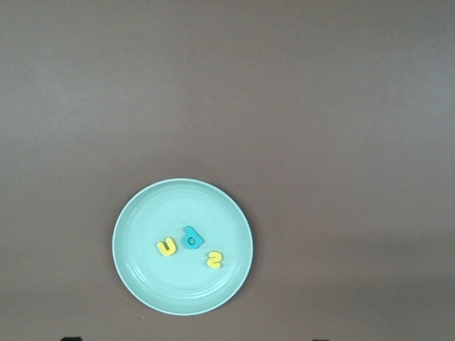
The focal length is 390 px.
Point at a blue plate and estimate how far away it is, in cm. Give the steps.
Pixel: (180, 283)
Edge pixels: (113, 246), (251, 246)
Size in the image = 251 - 113 = 138 px
Real size: about 19.7 cm
Distance from the camera = focal length * real size / size in the image = 390 * 19.7 / 138 = 55.7 cm
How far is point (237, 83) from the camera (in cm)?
53.7
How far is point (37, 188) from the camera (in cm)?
56.4
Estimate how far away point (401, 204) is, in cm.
55.6
